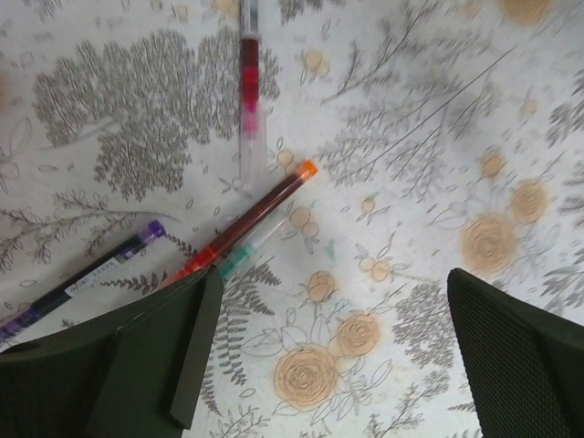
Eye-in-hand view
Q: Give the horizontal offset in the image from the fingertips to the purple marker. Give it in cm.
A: With respect to the gripper tips, the lateral displacement of the purple marker is 13.2 centimetres to the left.
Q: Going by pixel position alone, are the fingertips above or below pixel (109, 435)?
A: The fingertips appear above pixel (109, 435) in the camera image.
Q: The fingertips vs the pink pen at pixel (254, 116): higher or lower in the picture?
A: In the picture, the fingertips appear lower than the pink pen at pixel (254, 116).
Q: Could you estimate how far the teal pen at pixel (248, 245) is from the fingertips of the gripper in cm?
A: The distance separating the teal pen at pixel (248, 245) from the fingertips is 9.0 centimetres.
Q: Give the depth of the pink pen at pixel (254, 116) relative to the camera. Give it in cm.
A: The pink pen at pixel (254, 116) appears at a camera distance of 22.2 centimetres.
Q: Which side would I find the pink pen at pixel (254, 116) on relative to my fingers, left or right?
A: The pink pen at pixel (254, 116) lies to the gripper's left.
